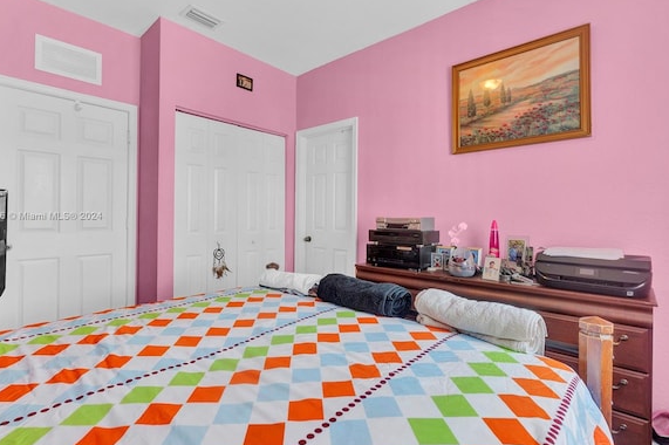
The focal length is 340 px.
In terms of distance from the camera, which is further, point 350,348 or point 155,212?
point 155,212

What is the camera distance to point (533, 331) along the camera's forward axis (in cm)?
115

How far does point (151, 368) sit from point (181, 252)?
78.6 inches

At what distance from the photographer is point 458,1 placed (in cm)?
239

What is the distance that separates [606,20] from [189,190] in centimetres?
307

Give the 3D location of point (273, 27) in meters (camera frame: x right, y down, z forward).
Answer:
(-0.50, -1.61, 2.72)

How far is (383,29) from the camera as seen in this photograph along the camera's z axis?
8.99 ft

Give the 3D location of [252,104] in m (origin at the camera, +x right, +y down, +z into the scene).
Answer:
(-0.81, -1.16, 3.27)

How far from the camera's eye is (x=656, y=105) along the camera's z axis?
178 cm

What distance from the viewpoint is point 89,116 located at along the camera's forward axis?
8.57 feet

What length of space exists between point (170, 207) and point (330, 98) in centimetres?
181

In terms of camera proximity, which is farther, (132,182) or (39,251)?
(132,182)

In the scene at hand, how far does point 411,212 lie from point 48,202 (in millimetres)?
2760

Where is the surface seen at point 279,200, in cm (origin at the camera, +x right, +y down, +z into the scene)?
(-60, -24, 360)

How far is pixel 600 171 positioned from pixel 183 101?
2.96m

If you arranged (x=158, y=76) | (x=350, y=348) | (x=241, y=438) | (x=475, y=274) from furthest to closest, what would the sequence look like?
(x=158, y=76) > (x=475, y=274) > (x=350, y=348) > (x=241, y=438)

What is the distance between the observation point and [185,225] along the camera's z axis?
2.86 m

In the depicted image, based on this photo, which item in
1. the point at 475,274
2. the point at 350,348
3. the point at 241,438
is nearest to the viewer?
the point at 241,438

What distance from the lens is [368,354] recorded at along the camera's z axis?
110 centimetres

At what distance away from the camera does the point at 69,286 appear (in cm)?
255

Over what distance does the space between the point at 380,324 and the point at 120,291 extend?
244cm

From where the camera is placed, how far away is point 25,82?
229 centimetres
